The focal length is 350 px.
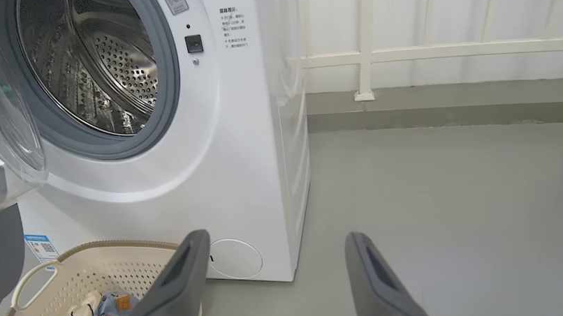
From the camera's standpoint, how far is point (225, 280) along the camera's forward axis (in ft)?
2.22

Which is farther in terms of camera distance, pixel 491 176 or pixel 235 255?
pixel 491 176

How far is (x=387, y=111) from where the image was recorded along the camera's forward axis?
119.7 centimetres

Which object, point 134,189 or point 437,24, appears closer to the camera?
point 134,189

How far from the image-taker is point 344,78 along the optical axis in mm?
1302

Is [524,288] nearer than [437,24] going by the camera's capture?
Yes

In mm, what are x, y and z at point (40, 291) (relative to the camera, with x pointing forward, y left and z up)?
(549, 411, -227)

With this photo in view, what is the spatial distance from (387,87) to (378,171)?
20.34 inches

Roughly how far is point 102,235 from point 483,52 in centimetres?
120.6

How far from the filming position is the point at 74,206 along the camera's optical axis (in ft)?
2.02

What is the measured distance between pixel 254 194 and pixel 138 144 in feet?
0.67

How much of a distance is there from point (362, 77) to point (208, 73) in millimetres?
866

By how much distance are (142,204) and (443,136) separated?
930 millimetres

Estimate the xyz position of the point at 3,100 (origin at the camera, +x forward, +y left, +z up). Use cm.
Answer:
(36.5, 30.7, 6.5)

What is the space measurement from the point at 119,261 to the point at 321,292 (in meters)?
0.39

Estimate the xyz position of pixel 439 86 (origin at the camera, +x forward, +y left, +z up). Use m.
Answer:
(1.314, -0.580, 0.261)

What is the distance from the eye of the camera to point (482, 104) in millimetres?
1130

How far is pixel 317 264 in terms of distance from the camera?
2.278 feet

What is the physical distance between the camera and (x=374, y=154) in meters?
1.06

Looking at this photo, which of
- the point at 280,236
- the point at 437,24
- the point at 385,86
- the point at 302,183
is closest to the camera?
the point at 280,236

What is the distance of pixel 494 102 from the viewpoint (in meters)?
1.13

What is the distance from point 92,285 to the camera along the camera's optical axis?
0.63 m

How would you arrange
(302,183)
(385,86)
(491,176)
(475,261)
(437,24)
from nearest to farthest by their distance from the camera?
1. (475,261)
2. (302,183)
3. (491,176)
4. (437,24)
5. (385,86)
